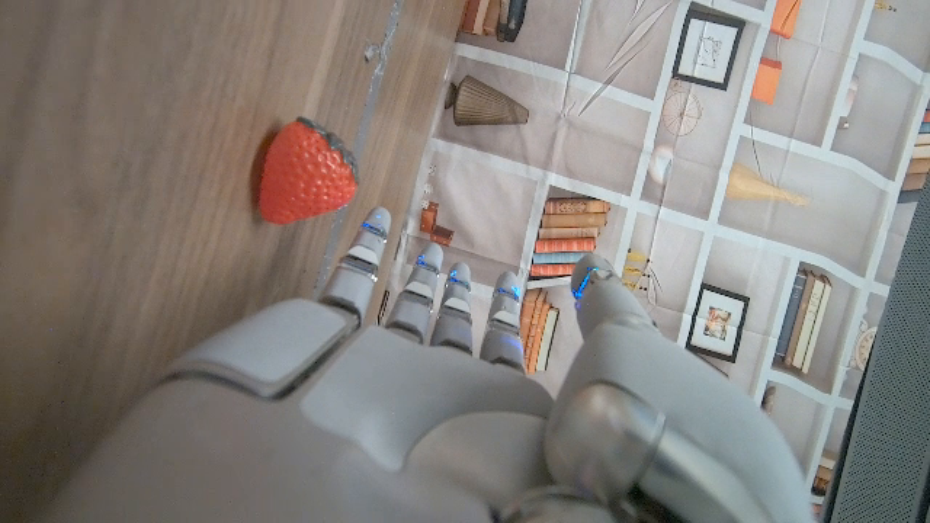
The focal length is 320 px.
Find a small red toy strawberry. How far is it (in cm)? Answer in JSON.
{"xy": [308, 176], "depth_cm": 14.6}
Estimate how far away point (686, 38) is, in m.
0.528
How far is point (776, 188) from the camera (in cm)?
54.9
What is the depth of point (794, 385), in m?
0.579
